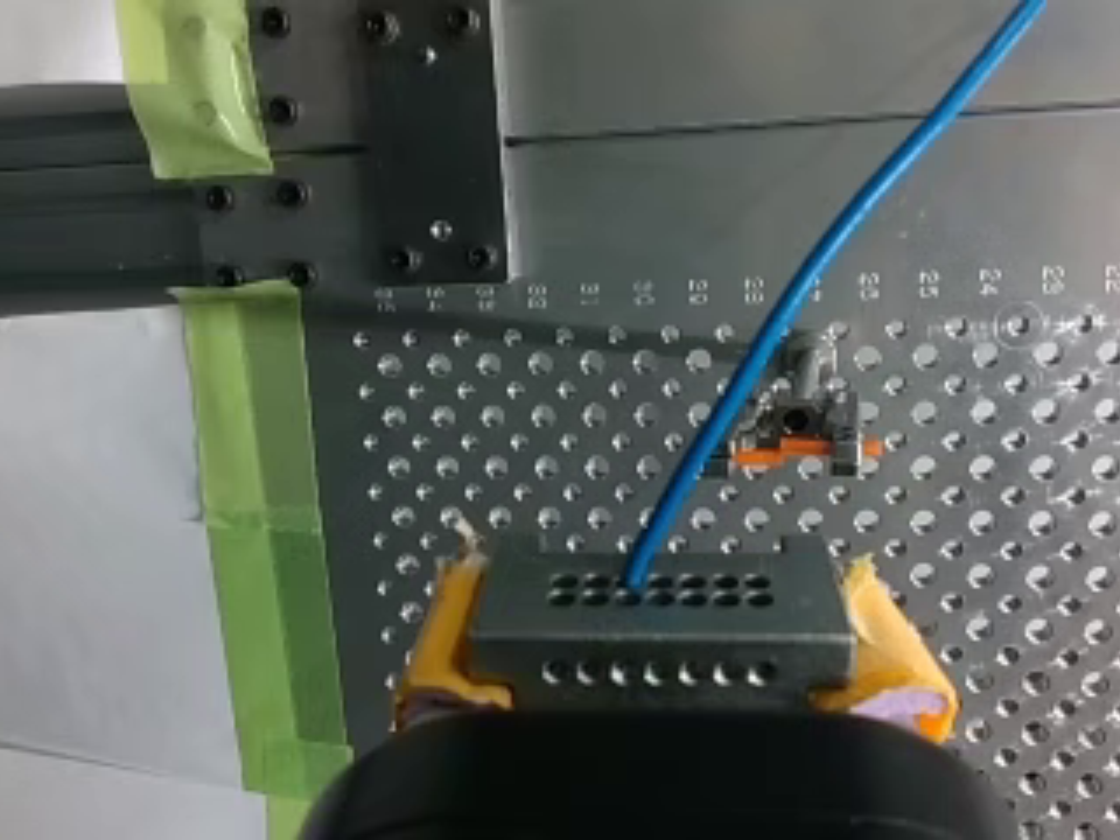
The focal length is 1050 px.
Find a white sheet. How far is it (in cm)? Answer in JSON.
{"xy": [61, 642], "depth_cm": 46.2}
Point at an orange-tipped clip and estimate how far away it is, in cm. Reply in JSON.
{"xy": [796, 446], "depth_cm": 22.2}
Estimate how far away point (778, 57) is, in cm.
35.7
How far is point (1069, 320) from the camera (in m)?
0.359
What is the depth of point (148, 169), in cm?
41.2
